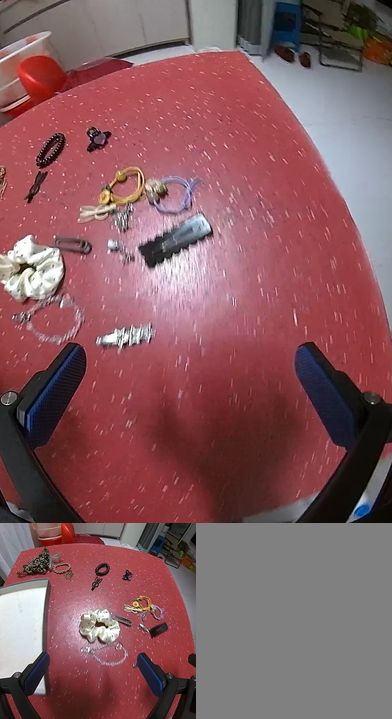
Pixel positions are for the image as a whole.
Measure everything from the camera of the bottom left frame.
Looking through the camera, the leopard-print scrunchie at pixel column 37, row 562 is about 26.8 centimeters away.
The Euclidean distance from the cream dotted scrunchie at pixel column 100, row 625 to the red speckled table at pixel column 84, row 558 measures 26.8 centimeters.
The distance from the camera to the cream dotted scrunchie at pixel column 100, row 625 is 24.6 centimeters.
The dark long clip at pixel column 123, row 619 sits 27.6 centimeters from the camera.
